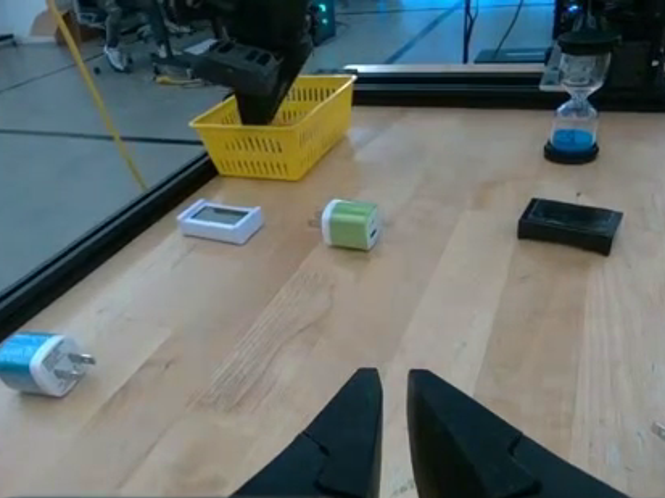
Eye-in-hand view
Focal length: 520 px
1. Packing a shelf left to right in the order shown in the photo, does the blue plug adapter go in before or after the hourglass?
Before.
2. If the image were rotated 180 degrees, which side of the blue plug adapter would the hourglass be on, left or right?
Left.
